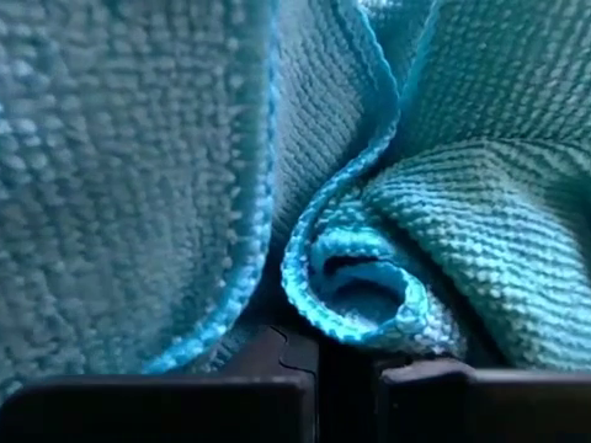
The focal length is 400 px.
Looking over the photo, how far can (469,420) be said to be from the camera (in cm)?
3.7

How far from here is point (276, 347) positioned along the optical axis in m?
0.07

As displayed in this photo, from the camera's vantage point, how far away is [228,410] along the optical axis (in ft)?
0.11

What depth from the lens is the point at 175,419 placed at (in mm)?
35

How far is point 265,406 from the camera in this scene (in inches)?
1.36

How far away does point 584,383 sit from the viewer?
0.04m

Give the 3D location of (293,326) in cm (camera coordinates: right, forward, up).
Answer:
(0.0, 7.5, -2.0)

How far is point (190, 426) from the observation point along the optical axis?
35mm

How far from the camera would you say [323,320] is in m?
0.08

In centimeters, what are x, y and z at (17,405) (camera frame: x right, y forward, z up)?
(-2.4, 3.4, -1.6)

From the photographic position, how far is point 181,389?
0.03 meters
